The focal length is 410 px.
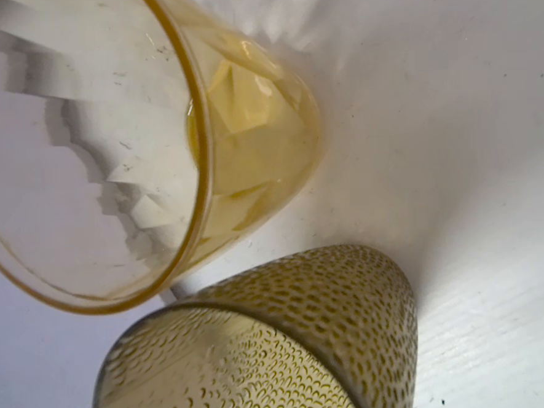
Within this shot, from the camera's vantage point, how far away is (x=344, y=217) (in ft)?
0.58

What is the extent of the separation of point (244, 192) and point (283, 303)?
0.03 meters

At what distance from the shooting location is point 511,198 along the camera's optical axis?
0.14m

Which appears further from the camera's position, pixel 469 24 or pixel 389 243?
pixel 389 243

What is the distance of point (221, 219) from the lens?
10.8 centimetres

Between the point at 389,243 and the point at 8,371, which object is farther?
the point at 8,371

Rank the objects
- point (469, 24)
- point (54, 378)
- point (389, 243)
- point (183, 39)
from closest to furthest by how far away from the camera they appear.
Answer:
point (183, 39) < point (469, 24) < point (389, 243) < point (54, 378)

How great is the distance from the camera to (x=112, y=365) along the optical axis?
0.354 ft

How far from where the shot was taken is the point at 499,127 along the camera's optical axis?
0.14m

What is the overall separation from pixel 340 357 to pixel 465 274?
96 millimetres

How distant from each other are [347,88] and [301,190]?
45 mm

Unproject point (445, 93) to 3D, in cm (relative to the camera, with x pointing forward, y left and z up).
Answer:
(14.9, -6.6, 4.0)

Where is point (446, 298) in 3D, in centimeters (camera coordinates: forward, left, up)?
(16.1, -7.3, -3.7)

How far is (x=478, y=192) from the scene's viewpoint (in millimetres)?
148

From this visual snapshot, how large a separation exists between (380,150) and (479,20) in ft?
0.19

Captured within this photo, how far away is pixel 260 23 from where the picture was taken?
0.604ft

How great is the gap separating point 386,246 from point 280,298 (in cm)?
8.8

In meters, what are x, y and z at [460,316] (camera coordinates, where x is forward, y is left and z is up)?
(0.159, -0.078, -0.044)

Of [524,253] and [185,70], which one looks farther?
[524,253]

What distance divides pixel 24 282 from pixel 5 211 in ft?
0.07

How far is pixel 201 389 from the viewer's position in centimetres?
13.8

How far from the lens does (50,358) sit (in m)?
0.28

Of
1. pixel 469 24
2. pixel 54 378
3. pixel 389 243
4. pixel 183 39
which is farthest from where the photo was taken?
pixel 54 378
